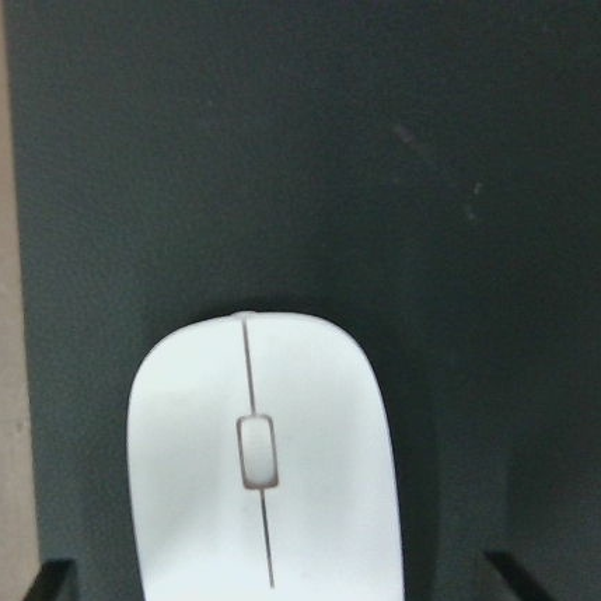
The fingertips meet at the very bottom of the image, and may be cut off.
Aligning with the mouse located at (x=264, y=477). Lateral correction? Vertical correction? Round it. 0.00 meters left, 0.03 meters up
